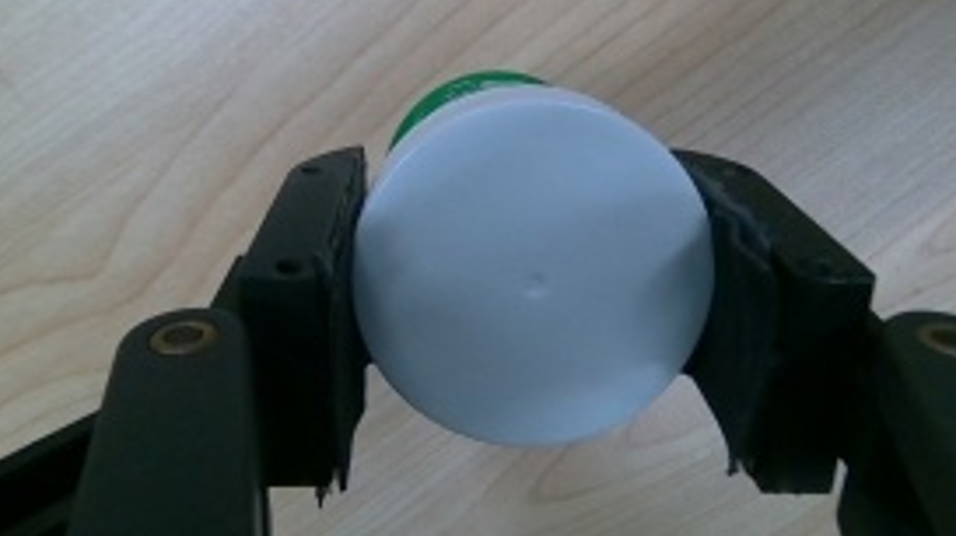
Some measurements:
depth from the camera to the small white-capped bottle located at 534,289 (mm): 78
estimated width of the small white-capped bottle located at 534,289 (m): 0.038
